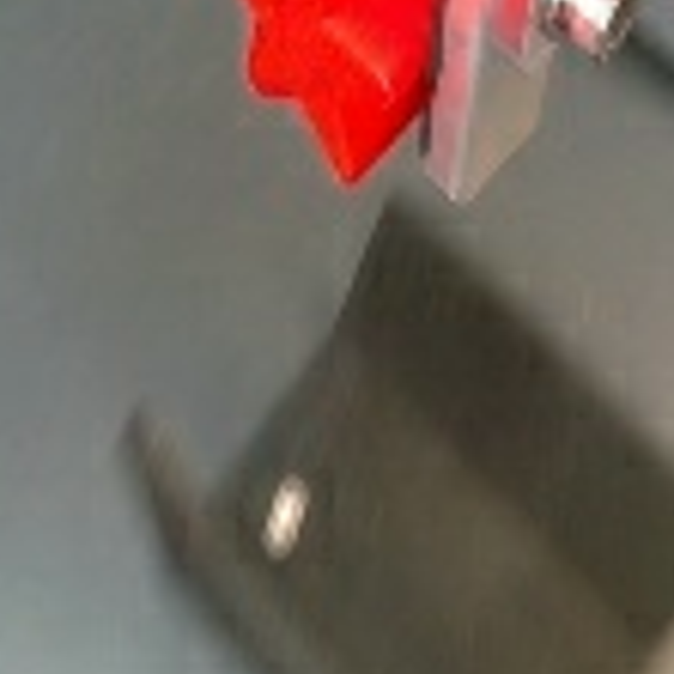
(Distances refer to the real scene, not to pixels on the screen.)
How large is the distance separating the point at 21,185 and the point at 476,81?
255mm

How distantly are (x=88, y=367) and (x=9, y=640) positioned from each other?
6.8cm

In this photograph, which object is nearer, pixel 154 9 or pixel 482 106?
pixel 482 106

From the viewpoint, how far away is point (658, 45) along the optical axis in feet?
1.156

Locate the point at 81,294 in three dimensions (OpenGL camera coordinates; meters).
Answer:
(-0.086, 0.011, -0.320)

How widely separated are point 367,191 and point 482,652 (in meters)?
0.127

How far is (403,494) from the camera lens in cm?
29.0

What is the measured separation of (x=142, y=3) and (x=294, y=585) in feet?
0.617

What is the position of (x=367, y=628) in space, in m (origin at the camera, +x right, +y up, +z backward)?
(0.008, -0.061, -0.275)

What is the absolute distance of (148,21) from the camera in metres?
0.365

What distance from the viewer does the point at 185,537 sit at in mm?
244

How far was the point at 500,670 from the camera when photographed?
0.893 ft

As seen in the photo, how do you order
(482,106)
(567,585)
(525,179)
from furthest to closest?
(525,179) → (567,585) → (482,106)

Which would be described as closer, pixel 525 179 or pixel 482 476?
pixel 482 476

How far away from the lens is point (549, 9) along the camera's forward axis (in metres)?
0.108

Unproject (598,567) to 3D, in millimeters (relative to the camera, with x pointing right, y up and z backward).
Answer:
(74, -49, -277)

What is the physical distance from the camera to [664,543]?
26.6 cm

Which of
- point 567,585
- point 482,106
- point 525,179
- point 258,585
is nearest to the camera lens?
point 482,106

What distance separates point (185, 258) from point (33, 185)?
0.061 m

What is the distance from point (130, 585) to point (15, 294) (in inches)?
3.48

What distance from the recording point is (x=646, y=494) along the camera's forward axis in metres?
0.266

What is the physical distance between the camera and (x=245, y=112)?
350 mm
